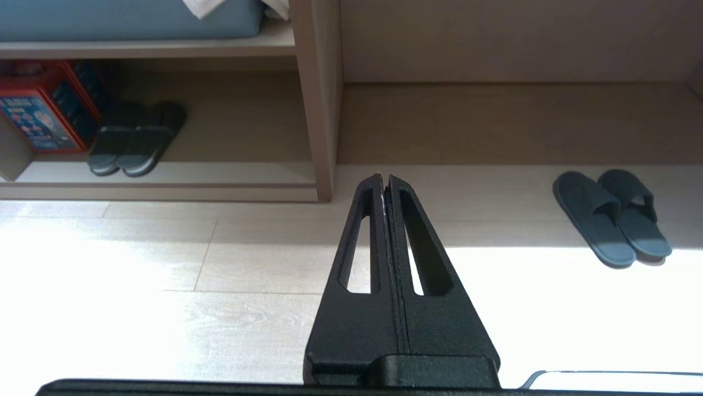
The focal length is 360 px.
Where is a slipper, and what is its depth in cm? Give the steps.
Position in the image: (589, 205)
Opposite edges: (566, 172), (632, 262)
Size in pixels = sqrt((632 - 566)**2 + (262 - 172)**2) = 112 px
True size ~ 26.4 cm
Depth = focal length * true size / size in pixels = 360 * 26.4 / 112 = 84.9 cm
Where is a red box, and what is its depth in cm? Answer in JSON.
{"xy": [42, 106], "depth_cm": 85.6}
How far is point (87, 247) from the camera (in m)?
0.870
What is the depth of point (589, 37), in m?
1.095
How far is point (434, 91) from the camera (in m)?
1.213
